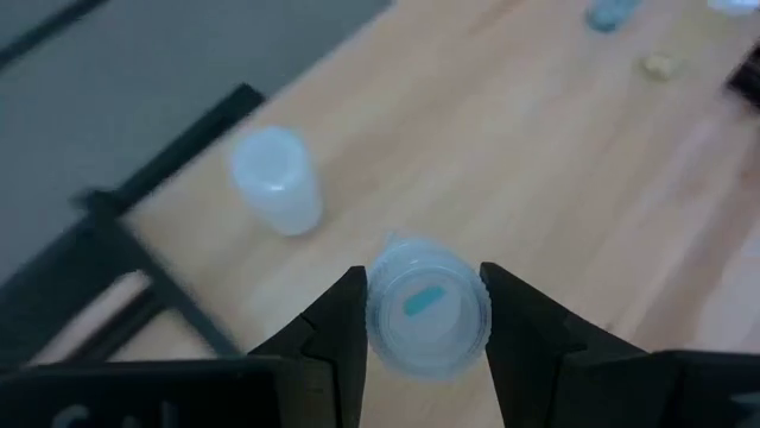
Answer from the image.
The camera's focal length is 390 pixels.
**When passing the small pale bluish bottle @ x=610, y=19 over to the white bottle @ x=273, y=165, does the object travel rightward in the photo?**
no

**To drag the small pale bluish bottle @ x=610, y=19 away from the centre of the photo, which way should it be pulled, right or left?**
right

